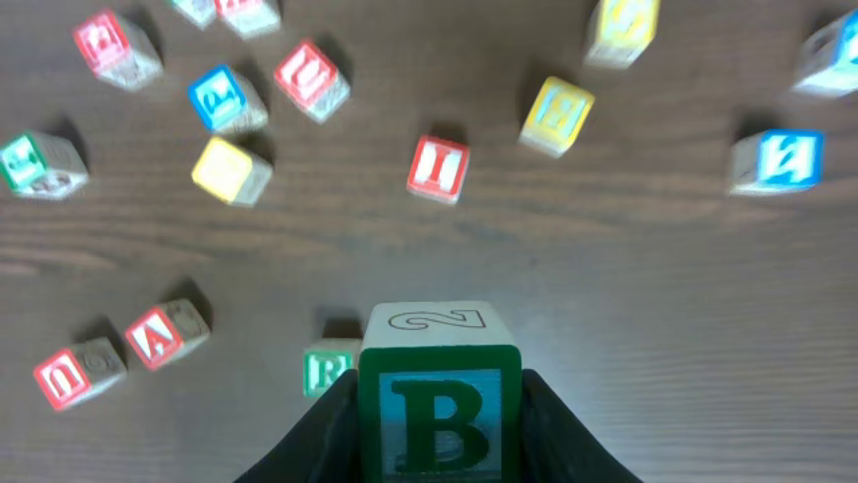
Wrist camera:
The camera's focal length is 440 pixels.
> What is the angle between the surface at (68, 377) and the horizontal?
Approximately 1°
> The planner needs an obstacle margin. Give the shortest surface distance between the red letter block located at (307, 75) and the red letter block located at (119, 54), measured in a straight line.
Approximately 3.7 in
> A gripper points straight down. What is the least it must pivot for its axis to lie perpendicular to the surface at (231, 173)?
Approximately 2°
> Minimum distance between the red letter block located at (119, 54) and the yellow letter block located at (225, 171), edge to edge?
Approximately 3.0 in
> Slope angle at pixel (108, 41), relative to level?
Approximately 1°
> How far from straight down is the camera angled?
Approximately 6°
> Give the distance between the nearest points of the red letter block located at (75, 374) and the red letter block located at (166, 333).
Approximately 1.4 in
